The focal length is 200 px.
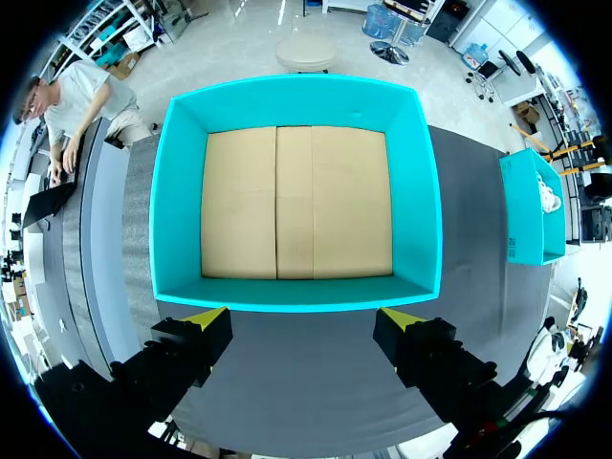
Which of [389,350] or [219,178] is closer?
[389,350]

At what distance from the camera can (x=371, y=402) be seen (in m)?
0.346

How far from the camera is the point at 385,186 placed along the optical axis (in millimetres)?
346

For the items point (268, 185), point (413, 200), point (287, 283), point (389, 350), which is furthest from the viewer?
point (268, 185)

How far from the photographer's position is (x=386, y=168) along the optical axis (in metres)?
0.346

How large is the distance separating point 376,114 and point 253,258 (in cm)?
33.2

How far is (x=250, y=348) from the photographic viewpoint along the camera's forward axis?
0.346 meters

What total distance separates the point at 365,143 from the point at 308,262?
0.246 meters

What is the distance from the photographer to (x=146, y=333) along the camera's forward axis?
0.345 meters

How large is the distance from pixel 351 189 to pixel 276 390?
447 millimetres

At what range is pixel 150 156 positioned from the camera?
351mm

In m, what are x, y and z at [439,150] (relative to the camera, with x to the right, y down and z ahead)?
(0.302, -0.187, 0.350)

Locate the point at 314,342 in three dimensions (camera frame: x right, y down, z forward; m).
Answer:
(0.019, 0.207, 0.346)

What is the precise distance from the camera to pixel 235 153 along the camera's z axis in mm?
343

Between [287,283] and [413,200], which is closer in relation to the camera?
[413,200]

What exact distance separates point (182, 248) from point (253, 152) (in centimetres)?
21.0

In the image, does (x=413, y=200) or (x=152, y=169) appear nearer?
(x=413, y=200)

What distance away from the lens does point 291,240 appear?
34.4 cm

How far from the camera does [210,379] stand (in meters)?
0.346

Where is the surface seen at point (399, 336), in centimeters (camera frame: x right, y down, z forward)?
(4.2, 4.5, 7.4)

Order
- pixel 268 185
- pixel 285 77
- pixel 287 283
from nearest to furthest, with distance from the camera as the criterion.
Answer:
pixel 285 77, pixel 287 283, pixel 268 185

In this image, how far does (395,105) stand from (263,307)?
348 millimetres

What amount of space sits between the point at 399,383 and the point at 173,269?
532 millimetres
